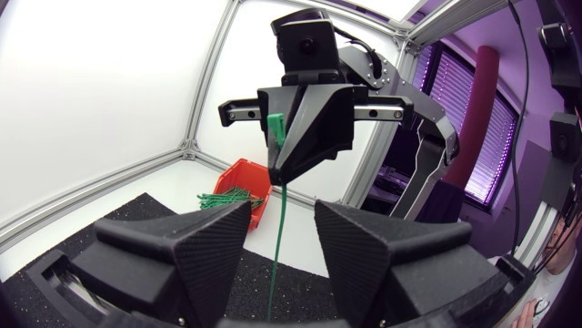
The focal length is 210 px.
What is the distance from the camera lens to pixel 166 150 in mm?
733

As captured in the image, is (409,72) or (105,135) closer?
(105,135)

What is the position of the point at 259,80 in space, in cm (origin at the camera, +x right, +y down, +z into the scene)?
(-8.8, -26.3, 76.1)

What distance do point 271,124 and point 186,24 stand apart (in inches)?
26.85

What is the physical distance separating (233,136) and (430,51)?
9.342ft

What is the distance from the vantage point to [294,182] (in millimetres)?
823

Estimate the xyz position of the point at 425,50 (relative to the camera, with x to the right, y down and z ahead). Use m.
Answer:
(1.938, -1.335, 2.075)

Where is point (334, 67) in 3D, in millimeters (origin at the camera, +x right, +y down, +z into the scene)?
(43, -67, 158)

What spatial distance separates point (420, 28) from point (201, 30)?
76.2cm

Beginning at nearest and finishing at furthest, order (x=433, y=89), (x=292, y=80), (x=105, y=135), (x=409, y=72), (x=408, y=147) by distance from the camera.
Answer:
1. (x=292, y=80)
2. (x=105, y=135)
3. (x=409, y=72)
4. (x=408, y=147)
5. (x=433, y=89)

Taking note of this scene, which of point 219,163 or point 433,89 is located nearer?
point 219,163

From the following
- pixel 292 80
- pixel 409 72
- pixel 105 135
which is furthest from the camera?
pixel 409 72

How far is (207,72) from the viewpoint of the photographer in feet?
2.483

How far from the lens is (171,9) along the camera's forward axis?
0.442 m

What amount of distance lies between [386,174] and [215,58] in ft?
5.673

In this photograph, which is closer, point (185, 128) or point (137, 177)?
point (137, 177)

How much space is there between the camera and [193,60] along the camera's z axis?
67.9cm

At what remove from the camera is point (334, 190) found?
2.634 ft

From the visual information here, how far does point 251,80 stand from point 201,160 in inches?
15.56

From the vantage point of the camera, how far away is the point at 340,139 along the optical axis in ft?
0.478

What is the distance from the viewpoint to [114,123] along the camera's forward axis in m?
0.427

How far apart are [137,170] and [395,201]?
1469mm

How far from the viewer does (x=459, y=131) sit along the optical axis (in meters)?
2.110
